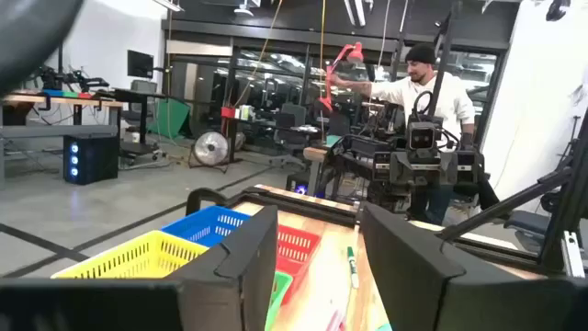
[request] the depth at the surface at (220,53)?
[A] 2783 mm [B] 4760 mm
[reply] [B] 4760 mm
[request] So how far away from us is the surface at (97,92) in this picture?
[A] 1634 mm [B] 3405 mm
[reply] [B] 3405 mm
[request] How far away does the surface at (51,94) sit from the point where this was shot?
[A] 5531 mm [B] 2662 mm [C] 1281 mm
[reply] [B] 2662 mm
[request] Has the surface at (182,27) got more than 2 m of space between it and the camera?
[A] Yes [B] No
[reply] [A] Yes
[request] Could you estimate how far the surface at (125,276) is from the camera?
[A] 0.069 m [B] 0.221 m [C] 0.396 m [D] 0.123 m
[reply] [C] 0.396 m
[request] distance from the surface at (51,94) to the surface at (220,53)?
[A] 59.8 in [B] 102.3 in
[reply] [B] 102.3 in
